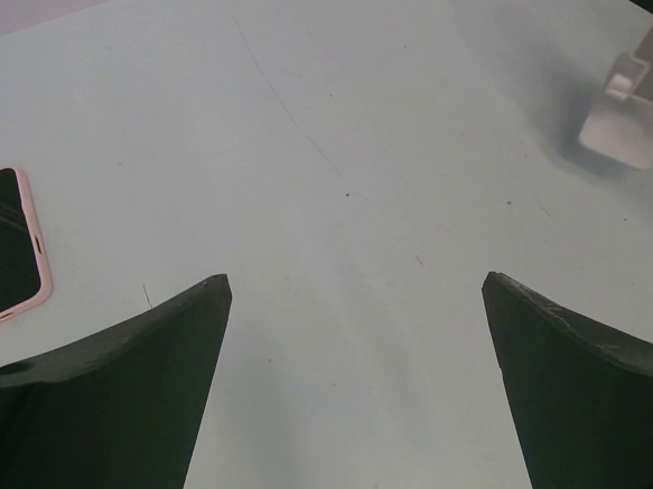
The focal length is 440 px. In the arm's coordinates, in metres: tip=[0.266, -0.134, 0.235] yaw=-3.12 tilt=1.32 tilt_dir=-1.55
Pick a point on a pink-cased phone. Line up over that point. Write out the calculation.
Pink-cased phone: pixel (26, 198)
Spot straight below the gripper: (366, 364)
Offset right in the picture ≈ -0.316 m
Offset up in the picture ≈ 0.148 m
Picture right, in the arm's axes = (cos(yaw), sin(yaw)) = (cos(-3.12), sin(-3.12)) = (-1.000, -0.022)
Picture up, in the arm's axes = (-sin(yaw), cos(yaw)) = (0.022, -1.000)
Move = offset right · picture right + offset up · picture up = -0.316 · (-1.000, -0.022) + 0.148 · (0.022, -1.000) = (0.319, -0.141) m
New position = tip + move = (0.266, -0.134) + (0.319, -0.141) = (0.585, -0.275) m
Distance to move = √(0.319² + (-0.141)²) = 0.349 m
Lined up before moving (within 0.02 m)? 0.349 ≥ 0.02, so no
